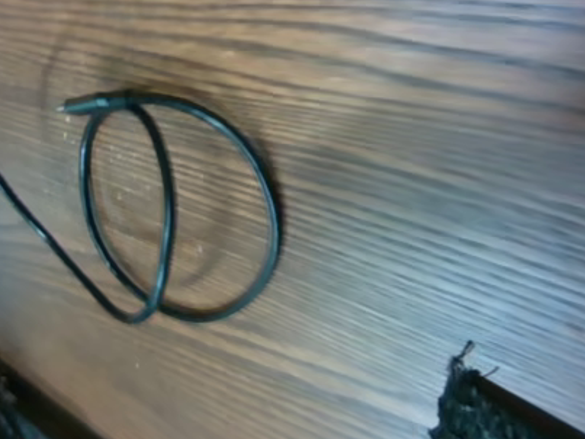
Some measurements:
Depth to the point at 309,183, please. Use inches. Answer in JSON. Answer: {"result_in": 6.9}
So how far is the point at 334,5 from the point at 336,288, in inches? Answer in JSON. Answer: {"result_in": 4.0}
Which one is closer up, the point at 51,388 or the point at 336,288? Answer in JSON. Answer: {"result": "point at 336,288"}
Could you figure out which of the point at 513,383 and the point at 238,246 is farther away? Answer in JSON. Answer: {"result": "point at 238,246"}
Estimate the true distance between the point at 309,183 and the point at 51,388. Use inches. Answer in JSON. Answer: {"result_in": 14.0}
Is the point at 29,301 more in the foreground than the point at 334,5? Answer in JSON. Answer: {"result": false}
